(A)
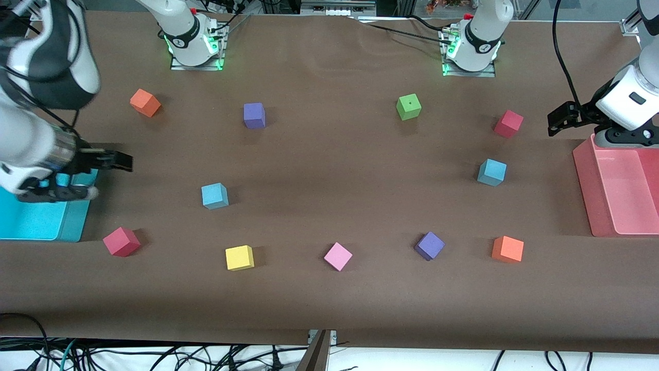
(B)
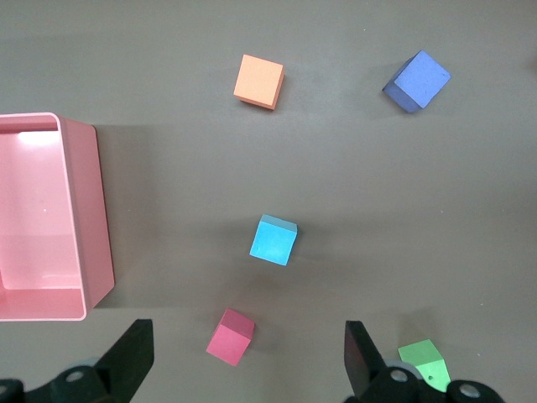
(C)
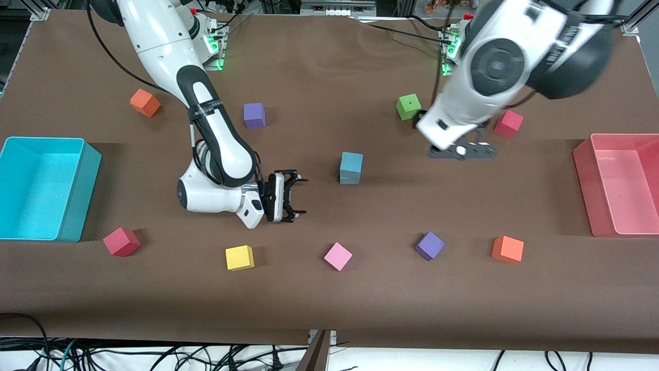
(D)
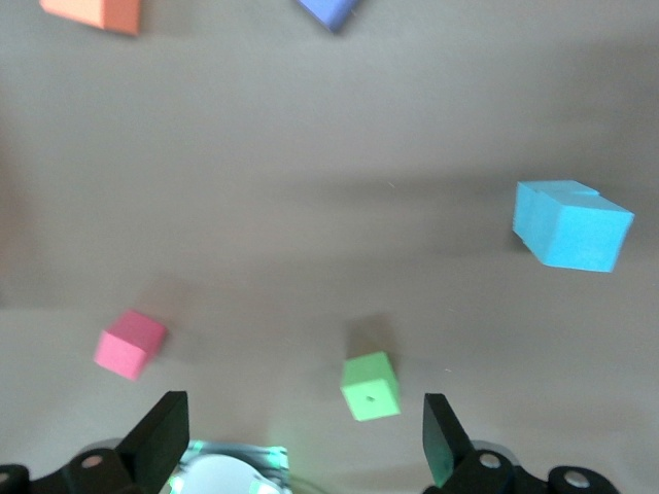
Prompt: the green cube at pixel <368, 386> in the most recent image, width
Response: Around 3.1 inches, I'd say.

